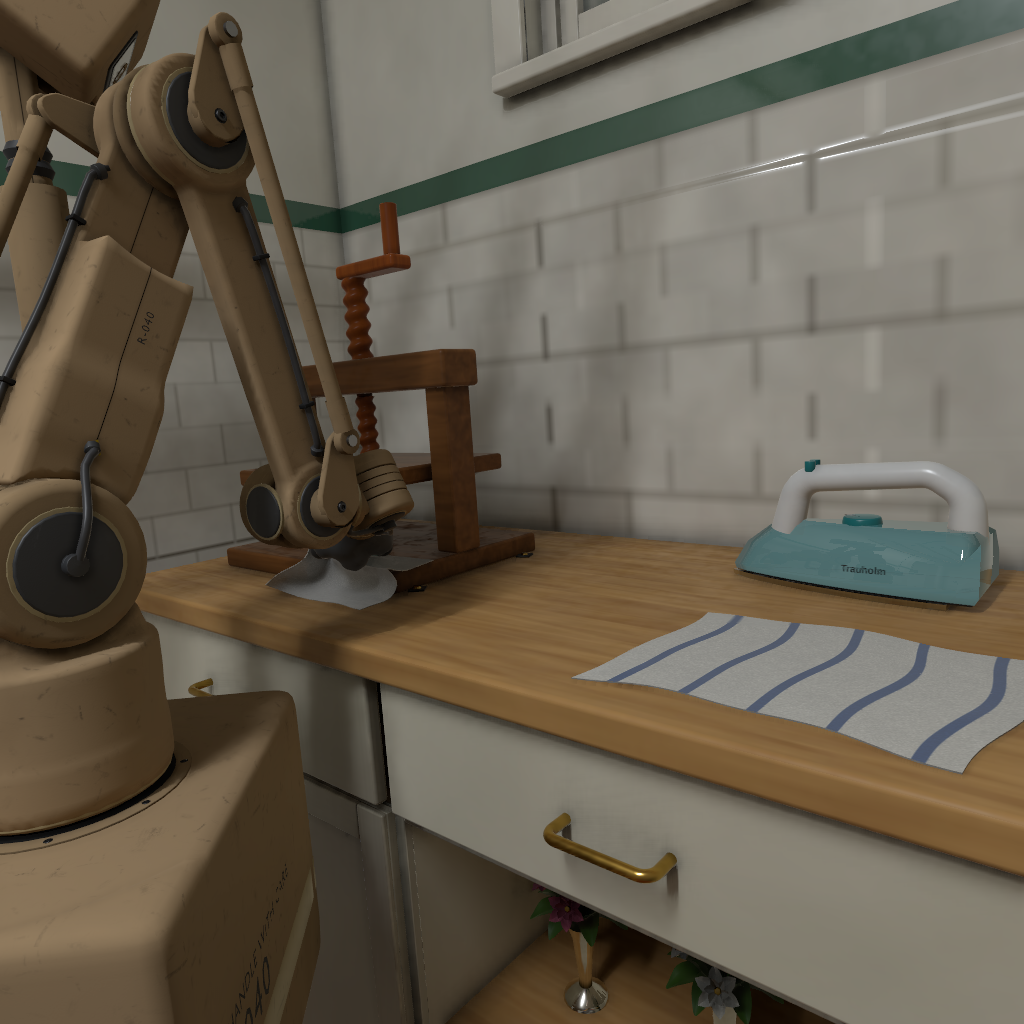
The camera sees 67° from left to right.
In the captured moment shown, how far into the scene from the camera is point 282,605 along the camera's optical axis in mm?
966

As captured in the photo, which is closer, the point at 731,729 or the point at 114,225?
the point at 731,729

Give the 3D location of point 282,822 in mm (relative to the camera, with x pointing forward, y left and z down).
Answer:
(671, 201, 272)

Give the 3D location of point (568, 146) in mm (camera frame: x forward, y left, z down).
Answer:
(1220, -90, -583)

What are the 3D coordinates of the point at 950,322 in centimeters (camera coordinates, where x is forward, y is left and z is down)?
(91.7, -52.6, -22.7)

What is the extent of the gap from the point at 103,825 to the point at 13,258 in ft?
1.629

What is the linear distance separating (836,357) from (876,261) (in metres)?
0.124

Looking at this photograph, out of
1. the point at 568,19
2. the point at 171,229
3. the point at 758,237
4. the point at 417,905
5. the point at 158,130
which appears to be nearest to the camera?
the point at 158,130

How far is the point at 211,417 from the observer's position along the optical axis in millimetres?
1410

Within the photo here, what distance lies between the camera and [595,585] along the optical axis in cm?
96.4

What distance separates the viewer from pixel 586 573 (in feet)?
3.377

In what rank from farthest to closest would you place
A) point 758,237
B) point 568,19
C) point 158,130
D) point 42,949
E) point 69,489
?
point 568,19
point 758,237
point 158,130
point 69,489
point 42,949

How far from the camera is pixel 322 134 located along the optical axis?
156.1cm

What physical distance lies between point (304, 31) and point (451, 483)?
42.42 inches

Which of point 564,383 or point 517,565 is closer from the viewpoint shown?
point 517,565

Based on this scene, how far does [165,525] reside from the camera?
4.445ft

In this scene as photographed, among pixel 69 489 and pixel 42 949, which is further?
pixel 69 489

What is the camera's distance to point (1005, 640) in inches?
26.81

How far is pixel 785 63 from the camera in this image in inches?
39.03

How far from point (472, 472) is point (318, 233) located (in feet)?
2.573

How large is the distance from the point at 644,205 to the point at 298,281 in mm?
680

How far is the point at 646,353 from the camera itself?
1.188 meters

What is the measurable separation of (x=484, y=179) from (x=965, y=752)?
3.860 feet
